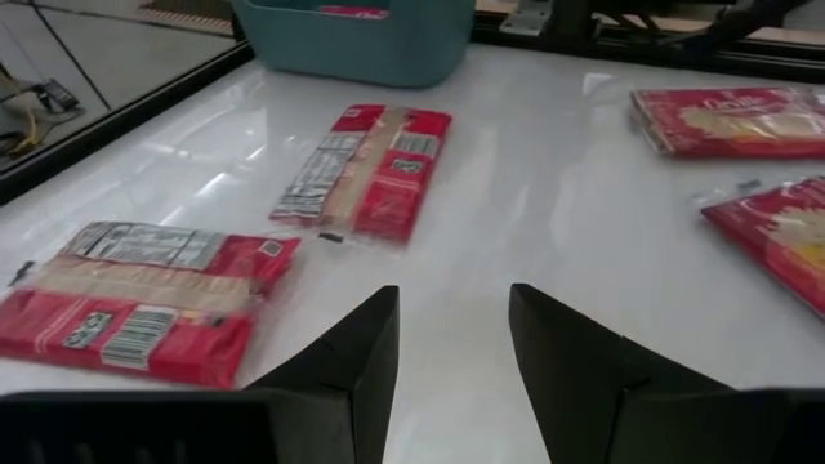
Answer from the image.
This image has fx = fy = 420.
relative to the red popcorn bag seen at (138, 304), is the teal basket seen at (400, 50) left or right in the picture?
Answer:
right
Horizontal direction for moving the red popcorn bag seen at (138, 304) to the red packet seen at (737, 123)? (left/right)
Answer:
right
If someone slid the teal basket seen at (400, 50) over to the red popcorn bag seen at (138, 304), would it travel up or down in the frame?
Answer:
down
